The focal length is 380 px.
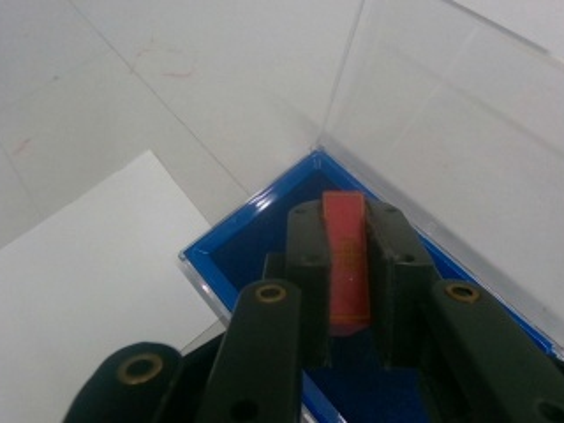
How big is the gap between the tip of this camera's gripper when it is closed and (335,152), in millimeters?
106

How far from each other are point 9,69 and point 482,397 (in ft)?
1.097

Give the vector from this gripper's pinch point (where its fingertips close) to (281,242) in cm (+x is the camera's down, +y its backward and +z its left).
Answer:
(0.7, -6.0, 1.7)

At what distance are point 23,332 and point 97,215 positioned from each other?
6.3cm

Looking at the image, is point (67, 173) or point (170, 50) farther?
point (170, 50)

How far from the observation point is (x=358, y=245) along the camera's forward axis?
0.095 m

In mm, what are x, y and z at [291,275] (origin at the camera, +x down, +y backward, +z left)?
(13, -78, -2)

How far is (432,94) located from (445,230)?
0.087 meters

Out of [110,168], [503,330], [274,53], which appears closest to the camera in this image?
[503,330]

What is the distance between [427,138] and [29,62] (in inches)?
10.71

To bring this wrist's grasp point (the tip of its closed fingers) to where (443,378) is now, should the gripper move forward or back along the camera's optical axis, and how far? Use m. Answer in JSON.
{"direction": "back", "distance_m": 0.048}

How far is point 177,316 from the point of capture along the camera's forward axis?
0.178 m

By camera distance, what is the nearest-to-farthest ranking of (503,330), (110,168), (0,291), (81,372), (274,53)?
(503,330), (81,372), (0,291), (110,168), (274,53)

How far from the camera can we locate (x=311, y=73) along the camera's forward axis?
0.783ft

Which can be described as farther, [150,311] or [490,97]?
[490,97]

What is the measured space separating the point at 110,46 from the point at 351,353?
258mm

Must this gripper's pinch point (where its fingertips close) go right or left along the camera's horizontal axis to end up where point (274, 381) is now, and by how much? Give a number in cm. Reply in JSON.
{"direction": "left", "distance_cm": 1.7}

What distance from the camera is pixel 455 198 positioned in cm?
18.7

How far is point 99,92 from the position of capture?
254mm

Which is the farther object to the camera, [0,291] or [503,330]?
[0,291]

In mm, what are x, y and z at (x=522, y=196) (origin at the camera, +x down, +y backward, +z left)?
(-7, -182, -120)

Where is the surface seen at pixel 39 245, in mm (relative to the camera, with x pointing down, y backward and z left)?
(18, -206, 125)

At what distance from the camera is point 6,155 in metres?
0.239

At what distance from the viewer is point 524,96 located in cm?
21.0

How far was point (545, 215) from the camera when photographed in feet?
0.578

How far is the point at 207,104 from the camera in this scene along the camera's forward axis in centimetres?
23.7

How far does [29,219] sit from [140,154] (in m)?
0.067
